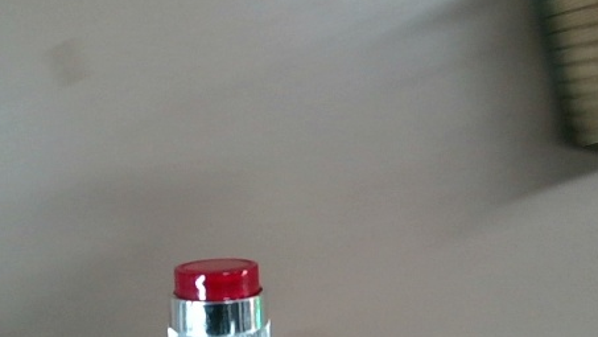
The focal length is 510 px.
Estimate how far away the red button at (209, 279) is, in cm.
14.0
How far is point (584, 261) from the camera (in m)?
0.437
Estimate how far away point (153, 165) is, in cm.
40.1
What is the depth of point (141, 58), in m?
0.381
